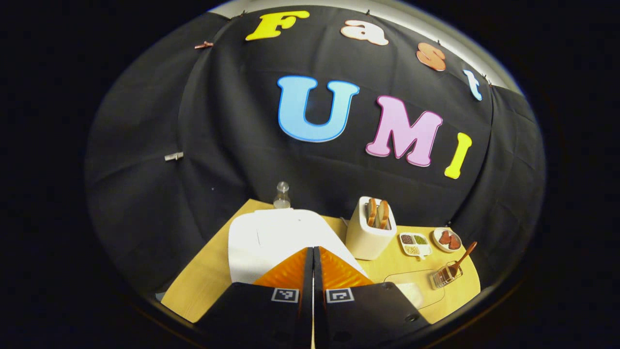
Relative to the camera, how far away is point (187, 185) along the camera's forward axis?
60.5 centimetres

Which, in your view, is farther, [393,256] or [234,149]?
[234,149]

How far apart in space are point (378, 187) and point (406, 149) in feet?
0.761

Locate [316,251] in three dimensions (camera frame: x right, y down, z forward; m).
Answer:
(0.005, 0.080, 0.135)

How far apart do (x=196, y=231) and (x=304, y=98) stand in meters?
0.949

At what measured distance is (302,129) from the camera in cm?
57.7

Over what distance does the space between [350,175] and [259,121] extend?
1.500 feet

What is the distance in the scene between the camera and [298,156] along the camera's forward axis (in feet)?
2.047

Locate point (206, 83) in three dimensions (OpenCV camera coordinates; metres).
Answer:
(-0.480, -0.491, 0.452)

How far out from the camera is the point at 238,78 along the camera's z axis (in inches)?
18.63

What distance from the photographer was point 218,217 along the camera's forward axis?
2.403ft

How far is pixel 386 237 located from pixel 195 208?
88.6 centimetres

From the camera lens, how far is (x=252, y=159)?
0.613 m

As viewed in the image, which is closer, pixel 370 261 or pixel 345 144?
pixel 370 261

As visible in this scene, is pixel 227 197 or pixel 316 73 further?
pixel 227 197

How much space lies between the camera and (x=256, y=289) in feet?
0.205

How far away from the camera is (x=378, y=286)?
62 mm

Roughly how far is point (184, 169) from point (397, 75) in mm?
1114

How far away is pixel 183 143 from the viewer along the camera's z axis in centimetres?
53.5

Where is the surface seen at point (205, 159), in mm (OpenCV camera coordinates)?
(-503, -103, 607)

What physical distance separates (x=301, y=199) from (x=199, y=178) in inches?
20.88

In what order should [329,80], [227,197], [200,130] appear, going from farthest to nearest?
[227,197] > [200,130] > [329,80]

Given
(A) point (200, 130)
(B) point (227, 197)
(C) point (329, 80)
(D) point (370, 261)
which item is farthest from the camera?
(B) point (227, 197)
